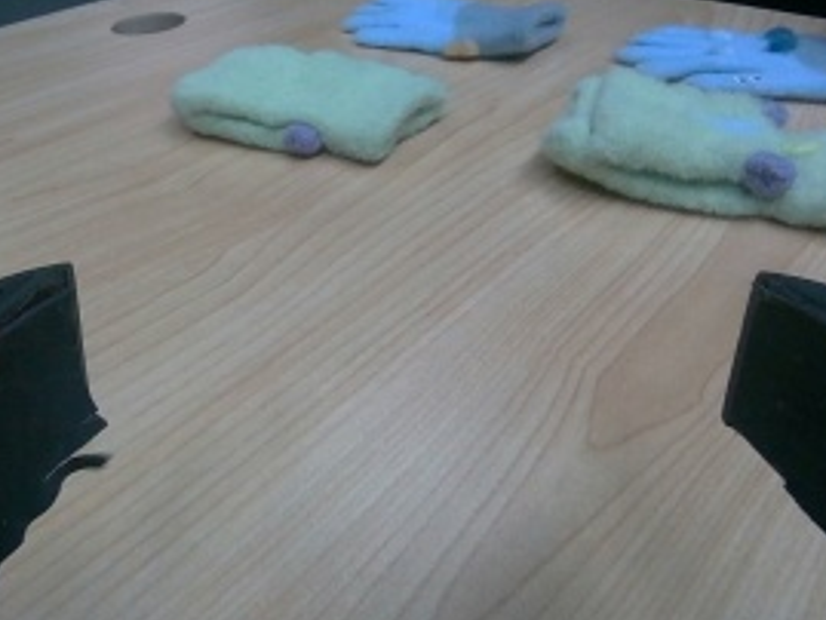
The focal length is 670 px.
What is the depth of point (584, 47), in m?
0.363
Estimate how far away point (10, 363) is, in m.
0.075
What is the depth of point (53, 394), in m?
0.084
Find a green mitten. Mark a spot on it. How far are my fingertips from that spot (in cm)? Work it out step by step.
Where the fingertips would meet: at (404, 308), depth ≈ 11.2 cm
Green mitten: at (284, 99), depth ≈ 28.2 cm
Ahead = object depth - fingertip depth = 28.2 - 11.2 = 17.0 cm
Right of the fingertips ≈ -3.5 cm
Down from the fingertips ≈ -7.9 cm
Straight-line distance = √(ahead² + right² + down²) = √(17.0² + (-3.5)² + (-7.9)²) = 19.1 cm
